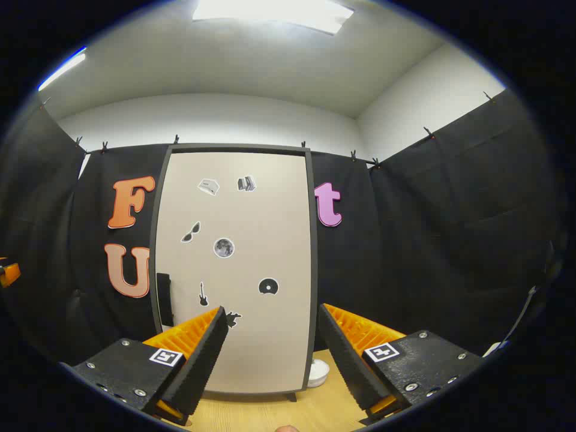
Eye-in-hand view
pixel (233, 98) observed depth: 172.8 centimetres
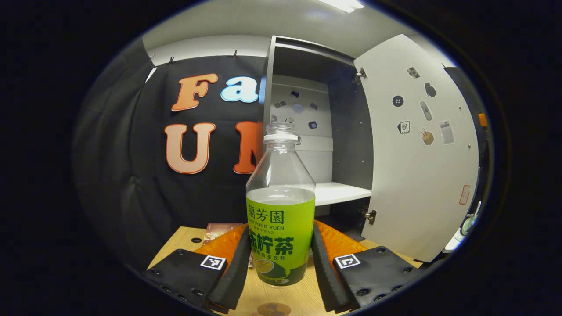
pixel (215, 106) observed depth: 72.0 centimetres
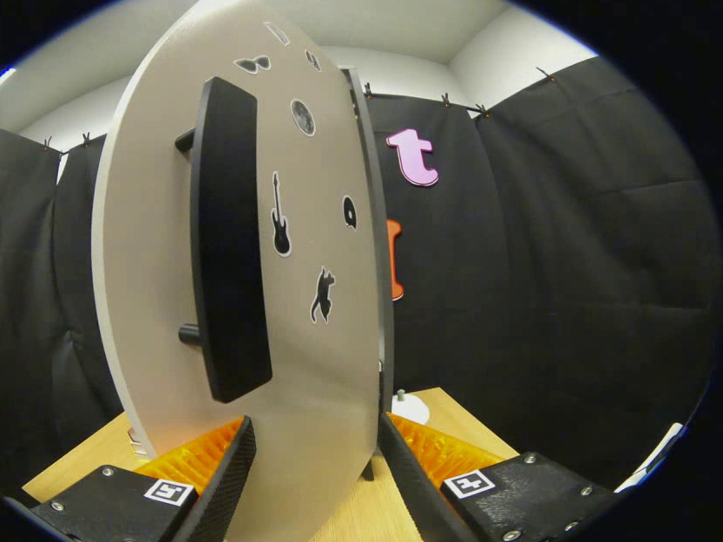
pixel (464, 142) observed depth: 112.2 centimetres
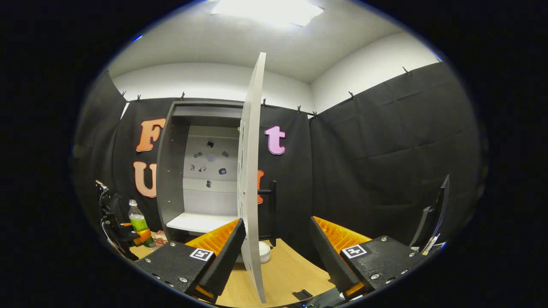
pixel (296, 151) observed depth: 131.6 centimetres
